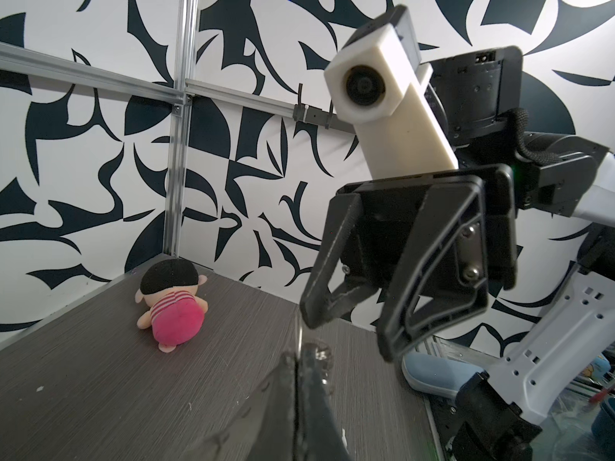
Report the depth value at the pink doll at (174,315). I need it in centimetres.
=> 47.0
Depth reading at the point at (190,178), in centimetres?
=> 73.0
Taking the point at (399,208) as the reference, how far behind it is the point at (440,375) in depth, in centimetres?
=> 38.7
Quick one: depth of the point at (236,356), in centimetres?
=> 50.6
Given 7.1 centimetres, is the point at (342,211) nearer the camera than that? Reply YES or NO.
=> NO
What's the depth of the point at (24,413) in this frame, in centimetres?
=> 33.6
Say the depth of the point at (59,418). I need it in centimetres.
=> 34.1
how far between the pink doll at (174,315) and the point at (24,413)
I need it in centimetres.
=> 20.6
